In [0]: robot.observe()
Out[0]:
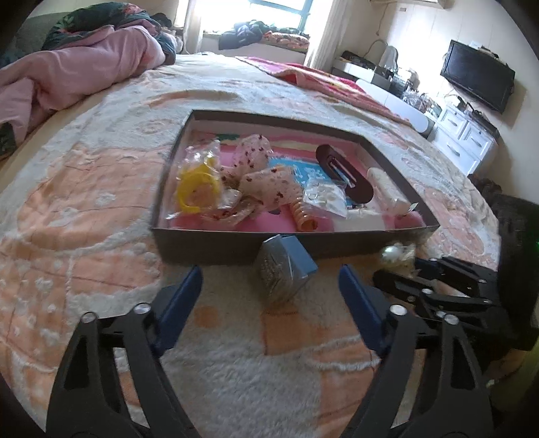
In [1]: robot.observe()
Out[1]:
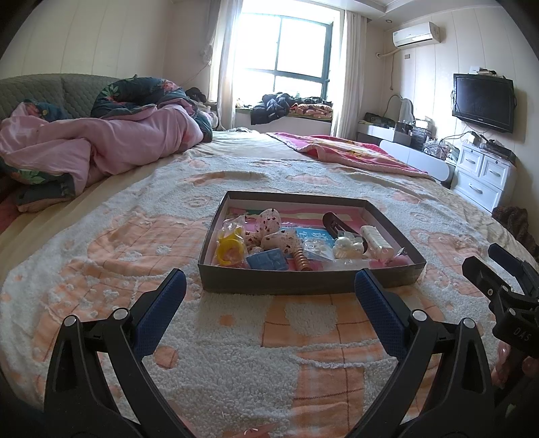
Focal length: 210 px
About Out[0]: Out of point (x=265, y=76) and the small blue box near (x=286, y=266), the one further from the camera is point (x=265, y=76).
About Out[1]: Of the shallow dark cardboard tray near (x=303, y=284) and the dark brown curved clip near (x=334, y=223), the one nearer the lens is the shallow dark cardboard tray.
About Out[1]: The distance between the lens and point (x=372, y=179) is 0.695 m.
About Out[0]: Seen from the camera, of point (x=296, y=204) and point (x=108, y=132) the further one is point (x=108, y=132).
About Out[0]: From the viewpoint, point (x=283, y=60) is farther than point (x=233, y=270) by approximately 2.045 m.
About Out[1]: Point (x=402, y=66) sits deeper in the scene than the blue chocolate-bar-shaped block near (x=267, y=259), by 1.731 m.
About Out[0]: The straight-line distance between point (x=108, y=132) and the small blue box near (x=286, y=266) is 0.354 m.
